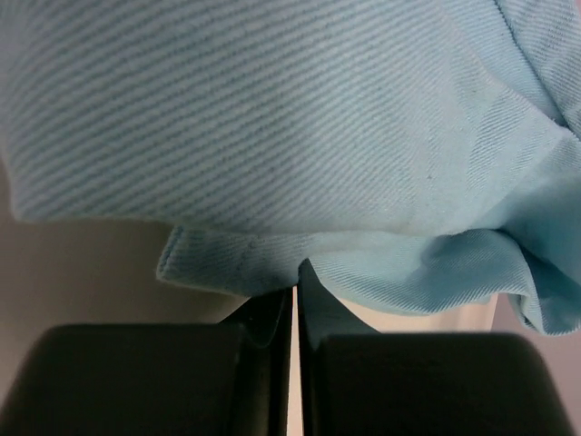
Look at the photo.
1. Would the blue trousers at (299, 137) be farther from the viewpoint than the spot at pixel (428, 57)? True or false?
false
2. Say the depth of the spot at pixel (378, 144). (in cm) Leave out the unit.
10.2
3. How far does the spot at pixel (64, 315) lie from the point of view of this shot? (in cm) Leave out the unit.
9.2
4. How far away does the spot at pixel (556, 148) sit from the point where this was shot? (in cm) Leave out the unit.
16.5
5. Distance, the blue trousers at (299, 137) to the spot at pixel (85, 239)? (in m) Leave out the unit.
0.062
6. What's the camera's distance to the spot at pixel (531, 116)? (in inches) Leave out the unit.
5.9
